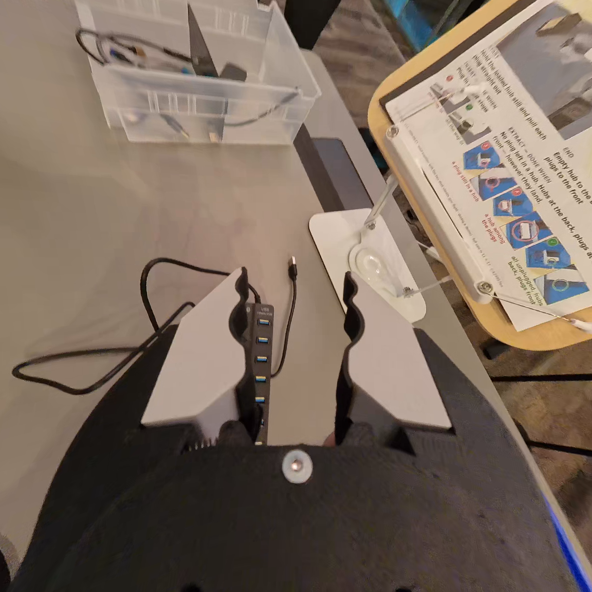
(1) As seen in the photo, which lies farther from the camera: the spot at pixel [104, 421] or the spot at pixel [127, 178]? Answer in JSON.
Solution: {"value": "spot at pixel [127, 178]"}
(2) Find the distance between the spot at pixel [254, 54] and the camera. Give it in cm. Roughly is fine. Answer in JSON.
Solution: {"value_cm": 48}
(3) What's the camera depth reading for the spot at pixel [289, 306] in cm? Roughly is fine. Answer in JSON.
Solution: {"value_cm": 36}
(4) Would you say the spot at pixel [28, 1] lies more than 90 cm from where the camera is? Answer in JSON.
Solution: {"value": false}
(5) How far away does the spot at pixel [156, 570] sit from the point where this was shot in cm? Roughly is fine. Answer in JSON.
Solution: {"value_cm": 4}
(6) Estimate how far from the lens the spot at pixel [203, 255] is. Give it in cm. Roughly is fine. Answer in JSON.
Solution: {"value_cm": 34}
